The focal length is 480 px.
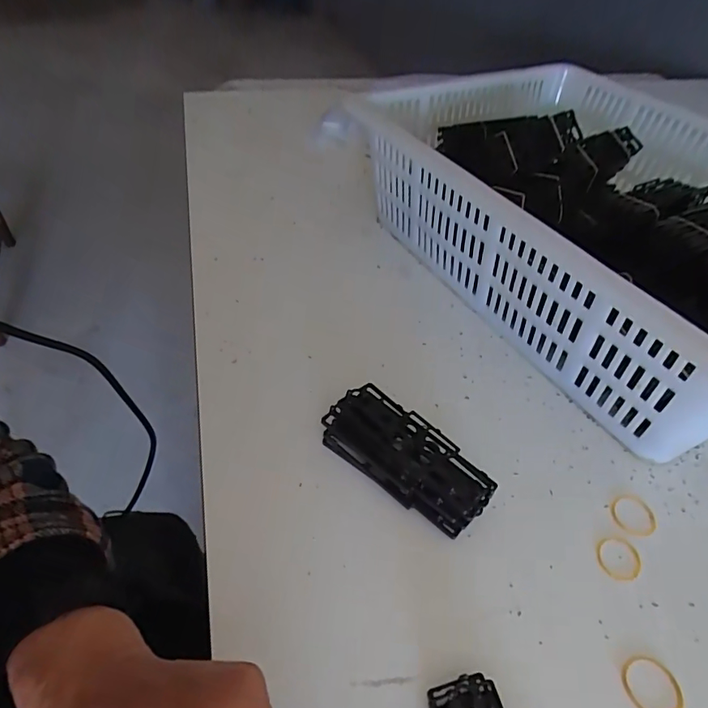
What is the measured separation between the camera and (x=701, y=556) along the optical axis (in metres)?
0.337

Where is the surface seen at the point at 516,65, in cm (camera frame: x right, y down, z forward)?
(22.9, -40.8, 68.1)

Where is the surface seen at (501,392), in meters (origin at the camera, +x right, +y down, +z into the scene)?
(0.129, 0.034, 0.424)

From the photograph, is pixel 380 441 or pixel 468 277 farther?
pixel 468 277

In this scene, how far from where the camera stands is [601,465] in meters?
0.385

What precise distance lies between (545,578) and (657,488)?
0.128 meters

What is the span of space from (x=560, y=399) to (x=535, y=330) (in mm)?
66

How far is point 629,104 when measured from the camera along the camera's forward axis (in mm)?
637

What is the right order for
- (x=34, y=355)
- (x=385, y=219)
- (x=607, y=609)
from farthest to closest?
(x=34, y=355)
(x=385, y=219)
(x=607, y=609)

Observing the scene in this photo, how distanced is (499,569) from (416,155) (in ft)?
1.153

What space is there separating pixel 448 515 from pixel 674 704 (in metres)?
0.158

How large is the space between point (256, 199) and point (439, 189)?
0.454 m

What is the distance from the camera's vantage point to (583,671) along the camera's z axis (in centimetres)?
28.5

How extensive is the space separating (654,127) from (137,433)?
1409mm

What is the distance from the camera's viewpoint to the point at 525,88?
67.5 centimetres

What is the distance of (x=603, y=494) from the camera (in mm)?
366

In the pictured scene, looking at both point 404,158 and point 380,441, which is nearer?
point 380,441

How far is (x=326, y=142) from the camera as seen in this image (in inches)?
30.27

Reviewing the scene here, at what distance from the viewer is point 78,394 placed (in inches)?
54.94

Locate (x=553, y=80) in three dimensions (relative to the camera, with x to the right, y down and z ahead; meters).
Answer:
(0.279, -0.382, 0.673)

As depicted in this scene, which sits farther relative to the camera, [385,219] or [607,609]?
[385,219]

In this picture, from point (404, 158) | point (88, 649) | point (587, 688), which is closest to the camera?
point (88, 649)

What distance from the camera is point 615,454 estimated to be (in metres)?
0.393
